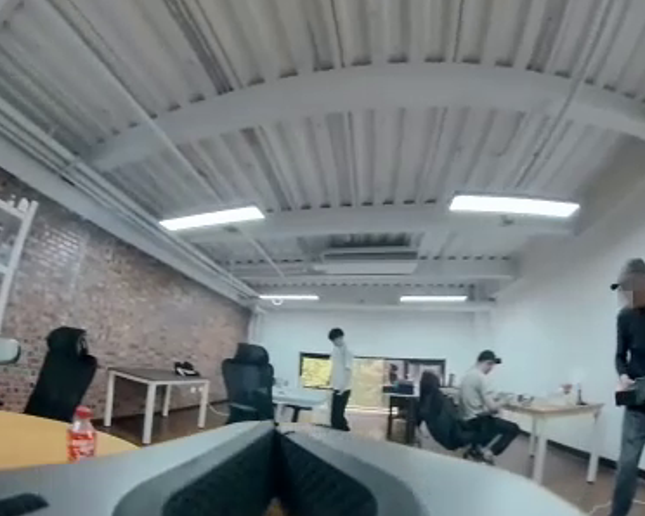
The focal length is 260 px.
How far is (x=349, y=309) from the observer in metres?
5.047

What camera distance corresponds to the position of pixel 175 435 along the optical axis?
2271 millimetres

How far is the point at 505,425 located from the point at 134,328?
4187mm

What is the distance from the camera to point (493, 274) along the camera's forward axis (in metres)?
3.990

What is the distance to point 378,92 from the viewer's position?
1491 mm

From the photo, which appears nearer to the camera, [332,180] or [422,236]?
[332,180]

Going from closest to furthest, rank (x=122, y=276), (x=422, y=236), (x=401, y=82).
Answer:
(x=401, y=82), (x=122, y=276), (x=422, y=236)

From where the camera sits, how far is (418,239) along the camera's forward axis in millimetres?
3701

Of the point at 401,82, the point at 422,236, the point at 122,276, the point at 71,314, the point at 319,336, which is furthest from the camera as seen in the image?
the point at 319,336

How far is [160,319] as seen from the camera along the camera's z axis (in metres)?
3.177

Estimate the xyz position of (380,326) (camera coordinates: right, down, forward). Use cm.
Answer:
(112.4, 127.5, 491.3)

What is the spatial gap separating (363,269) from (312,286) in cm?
154.7

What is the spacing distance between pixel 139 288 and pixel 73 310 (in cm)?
97.4

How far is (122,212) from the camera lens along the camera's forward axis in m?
2.354

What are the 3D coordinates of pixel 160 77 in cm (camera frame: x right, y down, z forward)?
(-107.1, -133.3, 149.2)

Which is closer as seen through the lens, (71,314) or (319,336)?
(71,314)

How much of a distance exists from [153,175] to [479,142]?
10.235 feet

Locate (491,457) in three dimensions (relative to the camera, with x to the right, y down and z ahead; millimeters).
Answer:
(1640, 1736, 1855)

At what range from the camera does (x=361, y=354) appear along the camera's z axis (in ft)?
15.749

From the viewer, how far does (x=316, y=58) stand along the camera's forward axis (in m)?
1.526

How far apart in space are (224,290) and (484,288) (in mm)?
4927

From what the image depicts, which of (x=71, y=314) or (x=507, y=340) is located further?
(x=507, y=340)

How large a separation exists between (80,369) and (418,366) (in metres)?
5.229
